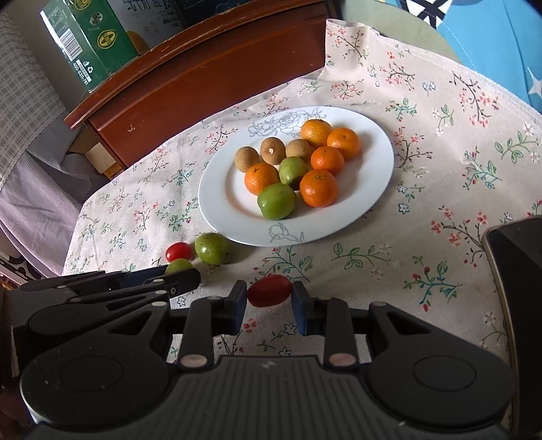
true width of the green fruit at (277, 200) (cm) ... 3.1
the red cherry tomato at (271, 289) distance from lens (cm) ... 13.4
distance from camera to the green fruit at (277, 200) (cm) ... 20.0
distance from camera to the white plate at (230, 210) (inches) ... 9.4
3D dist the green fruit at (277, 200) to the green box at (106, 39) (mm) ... 345
